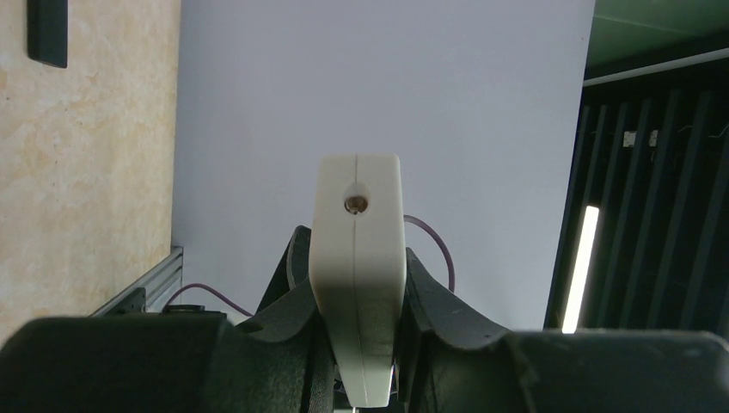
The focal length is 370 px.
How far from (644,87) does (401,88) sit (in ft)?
6.658

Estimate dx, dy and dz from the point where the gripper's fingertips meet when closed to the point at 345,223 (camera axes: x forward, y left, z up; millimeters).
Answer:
(-69, 5, 16)

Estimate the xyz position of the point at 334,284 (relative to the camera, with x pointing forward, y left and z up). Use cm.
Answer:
(7.8, 0.7, -1.6)

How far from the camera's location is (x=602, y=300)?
2.314 metres

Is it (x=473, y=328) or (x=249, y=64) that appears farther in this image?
(x=249, y=64)

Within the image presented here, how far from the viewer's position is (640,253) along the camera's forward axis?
2.085 meters

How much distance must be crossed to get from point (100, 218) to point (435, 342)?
55.9cm

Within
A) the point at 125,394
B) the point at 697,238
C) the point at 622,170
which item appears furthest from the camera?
the point at 622,170

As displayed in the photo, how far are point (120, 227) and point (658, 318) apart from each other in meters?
2.519

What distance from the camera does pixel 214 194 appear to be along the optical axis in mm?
818

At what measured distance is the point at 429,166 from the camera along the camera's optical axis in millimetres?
887

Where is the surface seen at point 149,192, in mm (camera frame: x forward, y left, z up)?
(635, 382, 25)

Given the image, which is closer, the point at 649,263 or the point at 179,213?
the point at 179,213

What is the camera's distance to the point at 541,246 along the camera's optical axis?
0.968 meters

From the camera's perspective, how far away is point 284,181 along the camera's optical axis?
0.838m

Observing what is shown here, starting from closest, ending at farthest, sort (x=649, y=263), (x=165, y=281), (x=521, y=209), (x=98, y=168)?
(x=98, y=168)
(x=165, y=281)
(x=521, y=209)
(x=649, y=263)

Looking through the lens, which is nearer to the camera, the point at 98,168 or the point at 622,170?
the point at 98,168

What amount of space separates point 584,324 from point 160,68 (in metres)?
2.736

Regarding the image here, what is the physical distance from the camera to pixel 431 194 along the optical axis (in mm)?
899

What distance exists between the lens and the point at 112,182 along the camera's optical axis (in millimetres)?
511

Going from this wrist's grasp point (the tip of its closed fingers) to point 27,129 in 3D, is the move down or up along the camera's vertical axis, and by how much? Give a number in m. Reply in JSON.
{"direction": "up", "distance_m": 0.093}

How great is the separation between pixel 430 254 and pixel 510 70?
0.483 m

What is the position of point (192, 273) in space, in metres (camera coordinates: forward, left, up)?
(0.839, 0.403, -0.151)

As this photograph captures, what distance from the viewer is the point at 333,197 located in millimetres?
84

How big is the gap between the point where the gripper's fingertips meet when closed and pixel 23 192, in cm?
39.0

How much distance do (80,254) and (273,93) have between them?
1.606 feet

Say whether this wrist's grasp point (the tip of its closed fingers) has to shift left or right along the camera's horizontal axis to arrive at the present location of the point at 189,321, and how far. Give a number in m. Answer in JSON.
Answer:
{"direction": "left", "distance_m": 0.017}
